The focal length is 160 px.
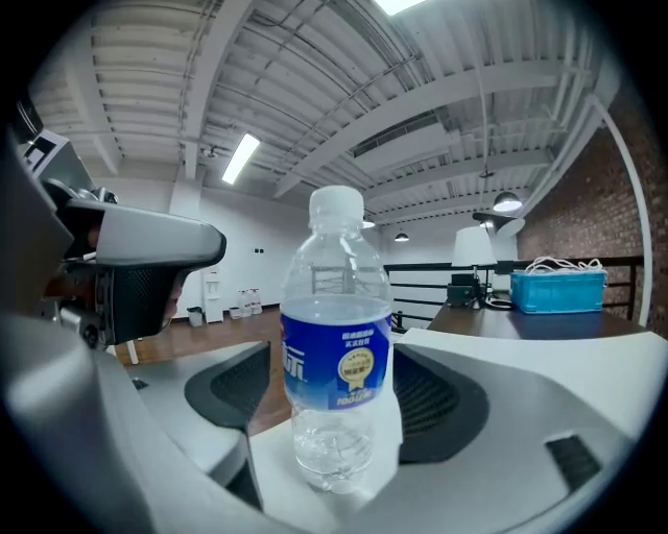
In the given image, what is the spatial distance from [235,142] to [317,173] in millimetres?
1612

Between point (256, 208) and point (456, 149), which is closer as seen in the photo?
point (456, 149)

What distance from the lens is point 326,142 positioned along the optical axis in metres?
1.974

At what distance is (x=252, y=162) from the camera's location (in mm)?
2303

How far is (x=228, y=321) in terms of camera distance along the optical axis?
2.316 metres

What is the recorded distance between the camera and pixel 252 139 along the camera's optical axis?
1290 mm

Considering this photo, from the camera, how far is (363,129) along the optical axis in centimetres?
158.8

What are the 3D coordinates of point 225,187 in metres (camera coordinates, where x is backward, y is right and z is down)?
(-2.568, -2.128, -1.567)

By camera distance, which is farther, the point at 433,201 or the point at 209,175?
the point at 433,201

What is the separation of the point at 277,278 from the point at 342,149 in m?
2.796

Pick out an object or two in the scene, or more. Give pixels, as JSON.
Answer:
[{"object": "bottle", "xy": [336, 366]}]

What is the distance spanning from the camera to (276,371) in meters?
1.198

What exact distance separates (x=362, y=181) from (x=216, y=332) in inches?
155.04

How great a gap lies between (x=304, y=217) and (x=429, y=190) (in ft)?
10.598

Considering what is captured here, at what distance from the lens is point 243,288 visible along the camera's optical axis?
2879 millimetres

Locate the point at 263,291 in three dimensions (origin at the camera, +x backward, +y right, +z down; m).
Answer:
(-3.170, -1.492, 0.540)

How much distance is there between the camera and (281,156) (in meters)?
2.290
